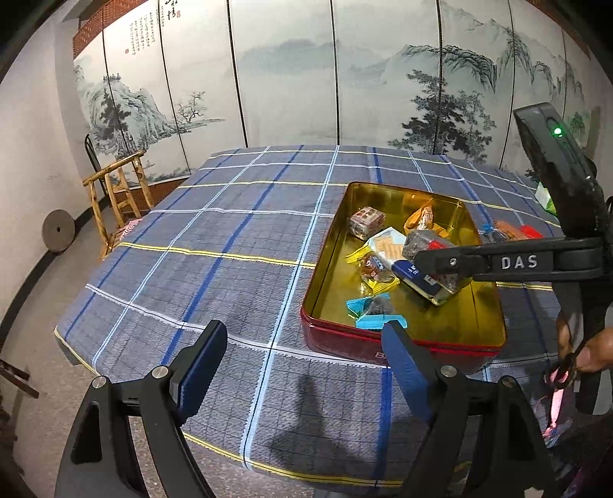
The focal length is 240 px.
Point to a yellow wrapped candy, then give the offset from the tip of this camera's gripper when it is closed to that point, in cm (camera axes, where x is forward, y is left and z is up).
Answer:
(374, 268), offset (10.4, -7.1, 2.7)

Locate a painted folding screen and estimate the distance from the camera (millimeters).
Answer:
(291, 77), 869 millimeters

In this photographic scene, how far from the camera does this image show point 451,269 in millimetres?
143

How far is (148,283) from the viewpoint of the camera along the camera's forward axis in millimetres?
268

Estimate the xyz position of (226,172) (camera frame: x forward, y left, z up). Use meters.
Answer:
(0.531, 0.194, 0.218)

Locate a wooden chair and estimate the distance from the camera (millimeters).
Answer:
(119, 188), 931 millimeters

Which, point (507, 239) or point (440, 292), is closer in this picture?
point (440, 292)

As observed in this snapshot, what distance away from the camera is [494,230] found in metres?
0.286

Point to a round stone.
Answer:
(58, 231)

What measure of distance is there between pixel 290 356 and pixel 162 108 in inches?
63.14

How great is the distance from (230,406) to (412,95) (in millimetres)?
1235

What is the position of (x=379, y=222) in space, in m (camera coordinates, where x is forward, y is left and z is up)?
(0.299, -0.099, 0.051)

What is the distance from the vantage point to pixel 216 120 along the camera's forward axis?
3.550ft

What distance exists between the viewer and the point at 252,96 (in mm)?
960

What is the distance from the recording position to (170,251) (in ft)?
1.028

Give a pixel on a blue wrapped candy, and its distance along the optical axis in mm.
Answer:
(374, 310), 191 mm

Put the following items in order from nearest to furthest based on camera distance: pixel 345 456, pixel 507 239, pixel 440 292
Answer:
pixel 345 456, pixel 440 292, pixel 507 239

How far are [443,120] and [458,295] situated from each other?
1.079 metres

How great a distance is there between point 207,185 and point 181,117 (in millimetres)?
1065

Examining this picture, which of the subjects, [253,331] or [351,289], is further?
[351,289]

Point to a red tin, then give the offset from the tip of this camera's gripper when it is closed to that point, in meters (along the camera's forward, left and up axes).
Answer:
(358, 342), offset (0.032, -0.039, -0.025)

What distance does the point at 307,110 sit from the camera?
0.984 metres

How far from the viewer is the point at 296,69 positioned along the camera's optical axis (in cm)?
83.6
